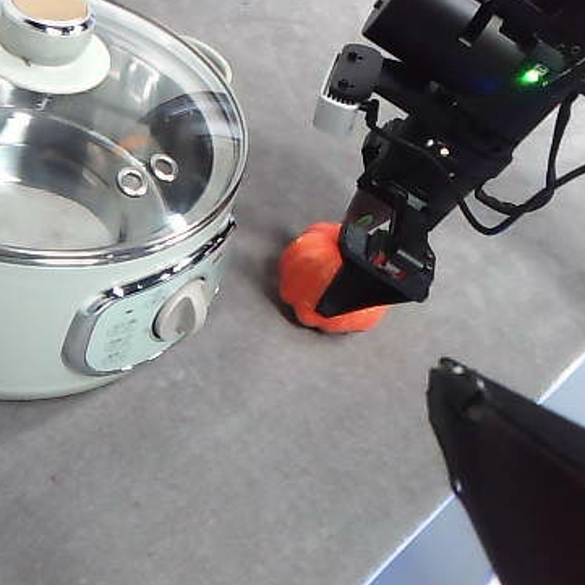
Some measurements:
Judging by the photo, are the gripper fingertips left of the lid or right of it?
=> right
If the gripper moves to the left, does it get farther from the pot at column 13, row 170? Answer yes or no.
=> no
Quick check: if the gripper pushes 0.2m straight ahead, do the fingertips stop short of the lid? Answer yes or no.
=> yes
